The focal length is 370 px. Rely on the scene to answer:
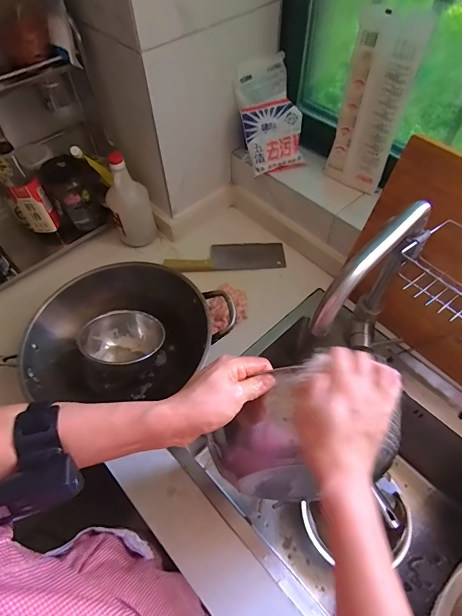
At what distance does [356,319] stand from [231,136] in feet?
1.631

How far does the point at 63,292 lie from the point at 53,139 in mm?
400

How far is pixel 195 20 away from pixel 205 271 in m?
0.449

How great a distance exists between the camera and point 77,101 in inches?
29.45

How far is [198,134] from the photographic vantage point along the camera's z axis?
2.593 feet

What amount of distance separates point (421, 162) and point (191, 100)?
17.48 inches

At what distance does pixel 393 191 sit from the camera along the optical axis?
57.6cm

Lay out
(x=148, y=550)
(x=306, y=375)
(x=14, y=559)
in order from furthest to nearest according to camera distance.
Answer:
(x=148, y=550) > (x=306, y=375) > (x=14, y=559)

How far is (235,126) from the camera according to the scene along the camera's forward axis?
0.830 metres

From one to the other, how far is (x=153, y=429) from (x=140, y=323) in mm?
349

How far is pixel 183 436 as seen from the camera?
14.26 inches

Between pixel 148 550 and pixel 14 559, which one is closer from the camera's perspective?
pixel 14 559

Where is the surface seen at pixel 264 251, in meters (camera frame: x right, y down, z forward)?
(0.079, -0.131, 0.863)

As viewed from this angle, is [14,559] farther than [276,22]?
No

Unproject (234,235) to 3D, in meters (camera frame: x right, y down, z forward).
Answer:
(0.010, -0.196, 1.003)

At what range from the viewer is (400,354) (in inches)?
27.49

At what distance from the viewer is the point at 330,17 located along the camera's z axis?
81.9cm

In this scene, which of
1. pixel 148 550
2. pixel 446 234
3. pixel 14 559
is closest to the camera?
pixel 14 559

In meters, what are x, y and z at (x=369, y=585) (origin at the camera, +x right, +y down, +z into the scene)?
(0.106, 0.211, 0.282)

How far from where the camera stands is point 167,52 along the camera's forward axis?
0.621 meters

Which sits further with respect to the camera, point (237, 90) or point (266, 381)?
point (237, 90)

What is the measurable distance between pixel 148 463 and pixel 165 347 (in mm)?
214

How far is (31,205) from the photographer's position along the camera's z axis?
78.6cm
